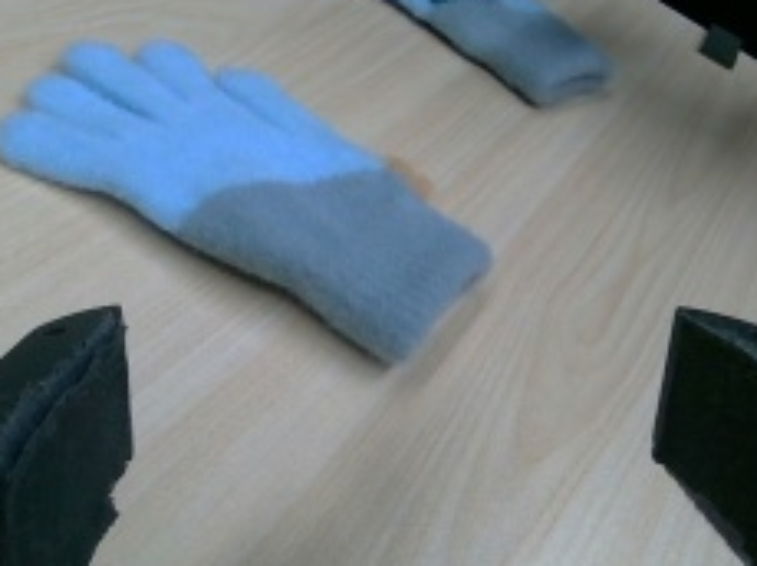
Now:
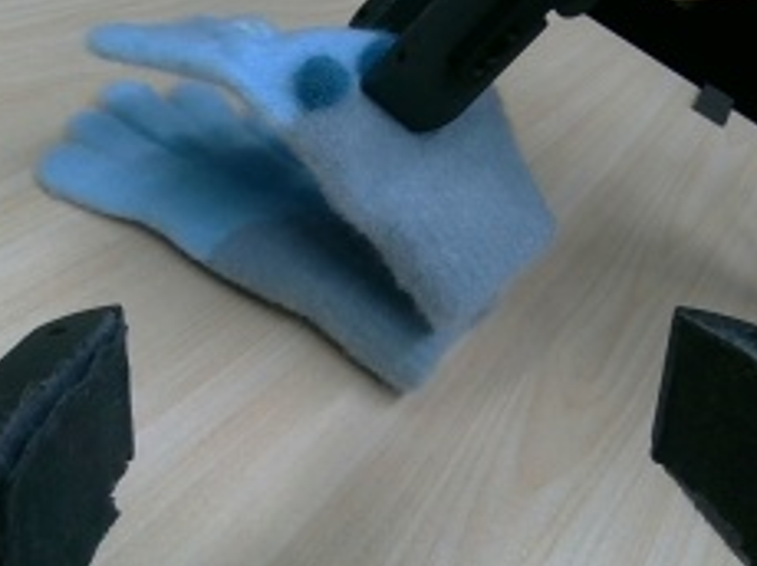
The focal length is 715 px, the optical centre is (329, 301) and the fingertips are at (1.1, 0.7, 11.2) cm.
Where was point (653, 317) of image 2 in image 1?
[658, 276]
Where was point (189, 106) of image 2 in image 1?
[156, 66]
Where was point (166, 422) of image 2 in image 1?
[136, 406]
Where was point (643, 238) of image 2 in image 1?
[647, 191]
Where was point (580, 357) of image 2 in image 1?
[581, 319]
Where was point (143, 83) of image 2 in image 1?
[107, 43]
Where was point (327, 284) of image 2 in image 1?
[308, 253]
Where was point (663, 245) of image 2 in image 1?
[667, 198]
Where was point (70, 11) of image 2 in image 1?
out of view
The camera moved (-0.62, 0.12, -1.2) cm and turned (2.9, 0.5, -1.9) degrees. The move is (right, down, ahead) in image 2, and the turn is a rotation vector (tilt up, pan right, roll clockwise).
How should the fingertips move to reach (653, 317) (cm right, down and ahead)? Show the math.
Match in image 1: (658, 276)
Lens distortion: small
Without the rotation = (658, 276) rotated by (-2.9, -0.5, 1.9) degrees = (650, 323)
Disparity in y = 323 − 317 = 6 px, too small to triangulate
Depth by eye ≈ 25.6 cm
Right of the camera = (x − centre x) × depth / focal length = (653 − 329) × 25.6 / 715 = 11.6 cm
Down from the camera = (y − centre y) × depth / focal length = (317 − 301) × 25.6 / 715 = 0.6 cm
Offset = (right, down, depth) − fingertips = (11.6, 0.6, 25.6) − (1.1, 0.7, 11.2) = (10.5, -0.1, 14.4) cm
If I closed now, would that point be between the fingertips? no
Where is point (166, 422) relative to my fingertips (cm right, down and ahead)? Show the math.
Match in image 1: (136, 406)
Lens distortion: small
Without the rotation = (136, 406) rotated by (-2.9, -0.5, 1.9) degrees = (124, 437)
Disparity in x = 124 − 166 = -42 px
Pixels from centre = 124 − 329 = -205 px
Depth = (focal length × move right − pixels from centre × move ahead) / disparity = (715 × (-0.62) − (-205) × (-1.2)) / (-42) = (-443.3 − 246) / (-42) = -689.3 / (-42) = 16.4 cm
Right of the camera = (x − centre x) × depth / focal length = (166 − 329) × 16.4 / 715 = -3.7 cm
Down from the camera = (y − centre y) × depth / focal length = (422 − 301) × 16.4 / 715 = 2.8 cm
Offset = (right, down, depth) − fingertips = (-3.7, 2.8, 16.4) − (1.1, 0.7, 11.2) = (-4.8, 2.1, 5.2) cm
If I closed now, would that point be between the fingertips? no
